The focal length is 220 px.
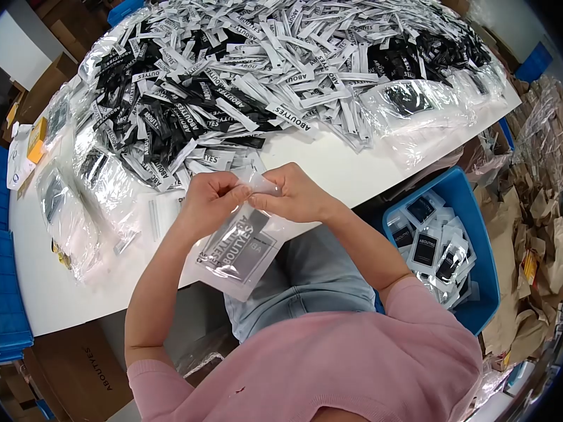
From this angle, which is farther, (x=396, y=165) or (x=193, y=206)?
(x=396, y=165)

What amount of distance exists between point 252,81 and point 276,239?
14.43 inches

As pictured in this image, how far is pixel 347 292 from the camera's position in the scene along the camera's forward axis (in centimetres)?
46.9

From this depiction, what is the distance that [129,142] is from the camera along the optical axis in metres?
0.406

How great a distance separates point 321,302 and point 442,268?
1.613 ft

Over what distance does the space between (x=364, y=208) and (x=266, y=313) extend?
92.3cm

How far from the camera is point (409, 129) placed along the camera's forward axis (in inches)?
15.19

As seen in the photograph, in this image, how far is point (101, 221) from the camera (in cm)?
35.5

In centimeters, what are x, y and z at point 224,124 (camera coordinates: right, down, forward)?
(-11.3, -17.4, 39.8)

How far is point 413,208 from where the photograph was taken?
66.6 centimetres

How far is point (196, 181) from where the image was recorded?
0.245 meters

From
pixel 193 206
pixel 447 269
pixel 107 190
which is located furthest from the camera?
pixel 447 269

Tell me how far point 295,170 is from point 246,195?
0.228 ft

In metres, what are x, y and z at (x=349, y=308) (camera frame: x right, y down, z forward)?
(0.150, 0.211, 0.417)

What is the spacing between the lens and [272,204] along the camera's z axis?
0.866 feet

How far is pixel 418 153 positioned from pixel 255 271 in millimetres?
418

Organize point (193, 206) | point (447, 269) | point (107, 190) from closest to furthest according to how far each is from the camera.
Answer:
point (193, 206) → point (107, 190) → point (447, 269)

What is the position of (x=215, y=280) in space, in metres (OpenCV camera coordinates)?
(-0.110, 0.120, 0.342)

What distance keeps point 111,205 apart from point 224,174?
30.8cm

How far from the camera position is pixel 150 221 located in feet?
1.277

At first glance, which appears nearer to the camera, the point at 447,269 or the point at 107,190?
the point at 107,190

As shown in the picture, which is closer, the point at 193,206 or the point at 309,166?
the point at 193,206

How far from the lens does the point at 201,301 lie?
3.291 feet
